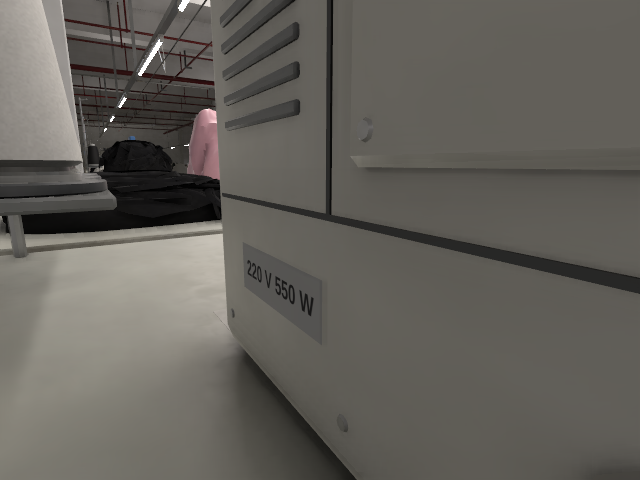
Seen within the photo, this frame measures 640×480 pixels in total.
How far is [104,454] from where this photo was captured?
14.8cm

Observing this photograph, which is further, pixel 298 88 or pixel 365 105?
pixel 298 88

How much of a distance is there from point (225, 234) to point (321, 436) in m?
0.12

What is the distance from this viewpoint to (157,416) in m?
0.17

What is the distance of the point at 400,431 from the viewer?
0.10m

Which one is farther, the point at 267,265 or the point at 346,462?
the point at 267,265

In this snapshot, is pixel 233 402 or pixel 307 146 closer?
pixel 307 146

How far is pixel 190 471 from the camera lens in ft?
0.46

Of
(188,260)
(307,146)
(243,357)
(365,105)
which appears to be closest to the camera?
(365,105)

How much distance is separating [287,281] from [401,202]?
0.07 metres

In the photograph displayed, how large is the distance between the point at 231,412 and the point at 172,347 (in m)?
0.08

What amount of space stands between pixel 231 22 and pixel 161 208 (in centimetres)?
57.4

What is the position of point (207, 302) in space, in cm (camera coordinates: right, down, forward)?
(-9.6, 5.3, 31.0)

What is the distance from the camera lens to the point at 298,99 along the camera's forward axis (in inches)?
4.90

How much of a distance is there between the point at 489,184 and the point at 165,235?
61.8 cm

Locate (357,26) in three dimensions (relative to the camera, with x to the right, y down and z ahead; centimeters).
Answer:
(0.9, -5.2, 8.8)

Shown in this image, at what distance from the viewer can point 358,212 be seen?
0.340 feet

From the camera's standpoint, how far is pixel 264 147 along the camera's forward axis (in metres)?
0.15

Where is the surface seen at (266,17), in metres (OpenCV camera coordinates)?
(-0.020, -0.083, 0.135)

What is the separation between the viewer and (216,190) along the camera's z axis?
0.77m

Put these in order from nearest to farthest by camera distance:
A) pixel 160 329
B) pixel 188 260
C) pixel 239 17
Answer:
pixel 239 17, pixel 160 329, pixel 188 260

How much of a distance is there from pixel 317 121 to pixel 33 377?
21.2 centimetres

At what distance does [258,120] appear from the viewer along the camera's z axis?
150mm
